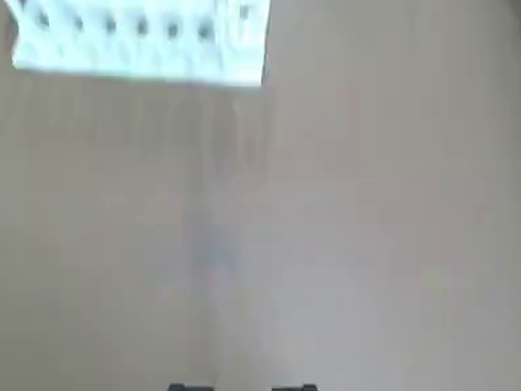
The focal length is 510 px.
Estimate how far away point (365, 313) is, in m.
0.386
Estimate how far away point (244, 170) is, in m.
0.421
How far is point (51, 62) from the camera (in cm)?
44.7
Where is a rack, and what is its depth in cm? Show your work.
Location: (134, 0)
Opposite edges: (8, 7), (269, 7)
Apparent size = 269 − 8 = 261 px
Physical size ≈ 23.3 cm
Depth = focal length × physical size / apparent size = 510 × 23.3 / 261 = 45.5 cm
